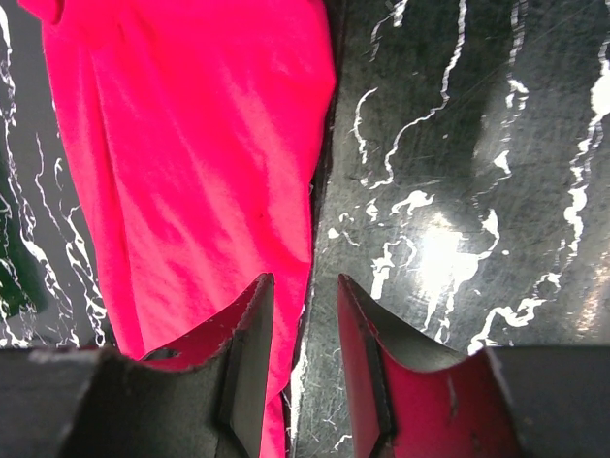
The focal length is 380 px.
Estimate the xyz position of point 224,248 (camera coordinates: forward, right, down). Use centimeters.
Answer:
(25.9, -5.5, 1.4)

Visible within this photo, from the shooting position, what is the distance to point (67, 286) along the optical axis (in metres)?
0.354

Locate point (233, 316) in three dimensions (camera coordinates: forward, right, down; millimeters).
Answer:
(100, -19, 23)

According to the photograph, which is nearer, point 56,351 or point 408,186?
point 56,351

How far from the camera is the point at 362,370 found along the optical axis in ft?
0.271

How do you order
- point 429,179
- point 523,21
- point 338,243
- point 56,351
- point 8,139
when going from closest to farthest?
point 56,351 < point 523,21 < point 429,179 < point 338,243 < point 8,139

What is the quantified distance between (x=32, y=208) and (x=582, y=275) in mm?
409

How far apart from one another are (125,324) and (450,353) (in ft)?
0.991

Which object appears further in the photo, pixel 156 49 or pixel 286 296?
pixel 286 296

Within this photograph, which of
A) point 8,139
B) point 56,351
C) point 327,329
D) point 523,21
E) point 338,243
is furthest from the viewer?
point 8,139

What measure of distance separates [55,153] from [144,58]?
0.430ft

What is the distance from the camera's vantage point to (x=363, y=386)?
8.2cm

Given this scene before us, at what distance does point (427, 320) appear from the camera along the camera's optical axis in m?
0.240

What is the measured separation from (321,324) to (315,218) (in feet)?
0.263

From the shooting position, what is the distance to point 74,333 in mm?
380

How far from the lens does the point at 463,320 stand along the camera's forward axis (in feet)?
0.760

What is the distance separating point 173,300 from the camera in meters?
0.292

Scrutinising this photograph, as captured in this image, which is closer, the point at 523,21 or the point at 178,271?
the point at 523,21

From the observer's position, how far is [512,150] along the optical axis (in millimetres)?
188

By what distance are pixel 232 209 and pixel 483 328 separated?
173 mm

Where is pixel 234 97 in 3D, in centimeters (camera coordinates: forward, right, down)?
(21.6, -4.0, -7.5)

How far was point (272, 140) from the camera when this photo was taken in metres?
0.219

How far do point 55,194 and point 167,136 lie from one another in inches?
5.72
